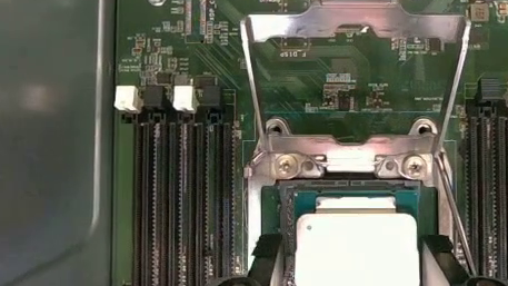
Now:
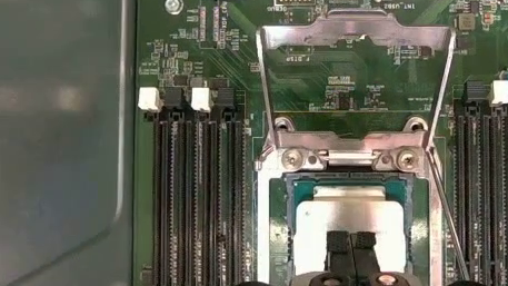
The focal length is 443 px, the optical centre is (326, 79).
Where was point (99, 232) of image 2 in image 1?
[70, 246]
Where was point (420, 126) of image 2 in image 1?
[428, 128]
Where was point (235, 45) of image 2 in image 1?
[223, 39]
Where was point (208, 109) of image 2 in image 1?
[192, 109]
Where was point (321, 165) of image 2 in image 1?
[319, 172]
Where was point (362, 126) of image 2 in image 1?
[364, 128]
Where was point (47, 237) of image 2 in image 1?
[2, 256]
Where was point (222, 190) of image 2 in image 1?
[210, 199]
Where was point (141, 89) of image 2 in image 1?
[118, 87]
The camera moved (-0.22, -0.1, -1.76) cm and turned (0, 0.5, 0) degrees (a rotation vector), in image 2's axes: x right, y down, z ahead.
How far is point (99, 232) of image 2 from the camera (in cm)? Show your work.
In image 1: (70, 246)
Lens distortion: small
Without the rotation = (70, 246) rotated by (0, -0.5, 0) degrees = (65, 247)
Disparity in x = 65 − 99 = -34 px
Pixels from centre = 65 − 326 = -261 px
Depth = (focal length × move right − pixels from centre × move ahead) ÷ disparity = (443 × (-0.22) − (-261) × (-1.76)) ÷ (-34) = (-97.46 − 459.36) ÷ (-34) = -556.82 ÷ (-34) = 16.4 cm
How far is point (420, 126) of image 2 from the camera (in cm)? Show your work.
In image 1: (428, 128)
Lens distortion: small
Without the rotation = (428, 128) rotated by (0, -0.5, 0) degrees = (424, 128)
Disparity in x = 424 − 420 = 4 px, too small to triangulate
Depth by eye ≈ 18.3 cm
